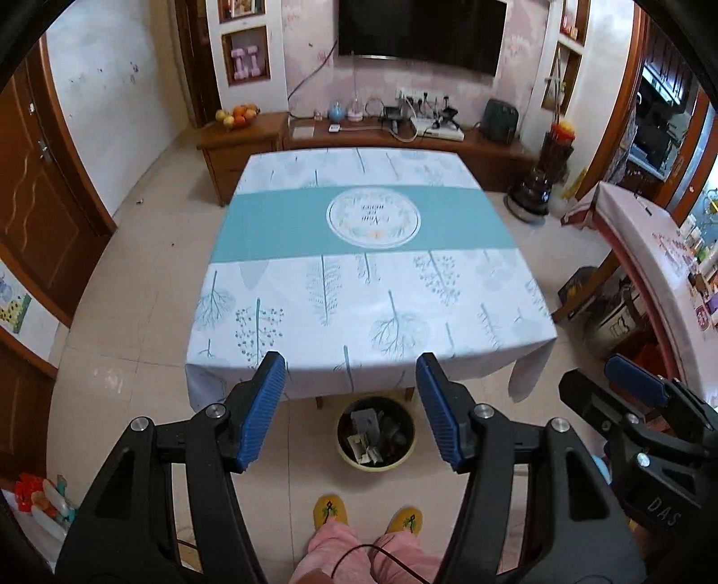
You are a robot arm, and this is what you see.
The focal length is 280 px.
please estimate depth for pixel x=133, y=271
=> 1.332 m
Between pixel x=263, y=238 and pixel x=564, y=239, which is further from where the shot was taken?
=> pixel x=564, y=239
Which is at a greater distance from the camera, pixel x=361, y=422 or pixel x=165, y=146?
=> pixel x=165, y=146
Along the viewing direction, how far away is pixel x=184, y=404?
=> 0.918 m
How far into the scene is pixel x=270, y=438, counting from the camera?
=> 0.872 m
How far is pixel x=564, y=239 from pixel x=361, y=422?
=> 1.978 m
